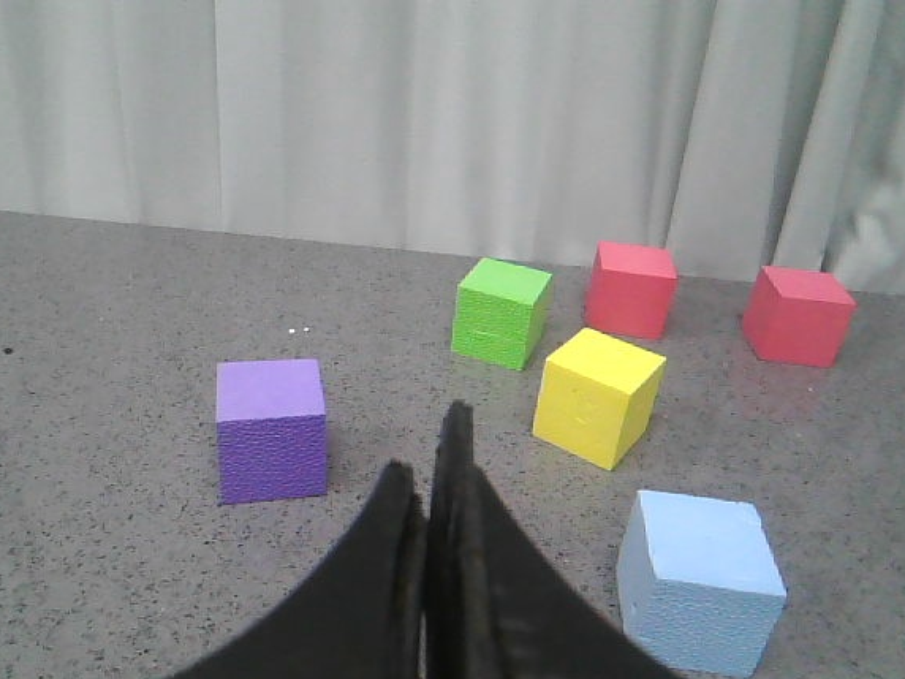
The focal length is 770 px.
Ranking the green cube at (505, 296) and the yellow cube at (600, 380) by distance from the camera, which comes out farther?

The green cube is further.

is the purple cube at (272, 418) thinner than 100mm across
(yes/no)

Yes.

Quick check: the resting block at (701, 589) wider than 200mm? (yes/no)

No.

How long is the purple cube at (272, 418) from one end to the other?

My estimate is 82mm.

